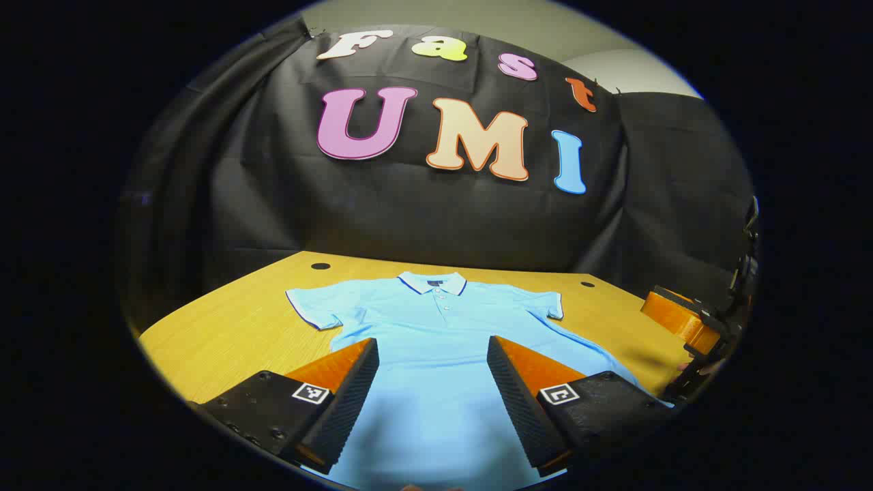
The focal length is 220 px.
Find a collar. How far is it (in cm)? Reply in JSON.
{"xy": [413, 280], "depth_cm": 49.9}
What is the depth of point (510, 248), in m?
0.688
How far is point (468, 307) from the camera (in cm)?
39.8
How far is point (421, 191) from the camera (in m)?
0.615
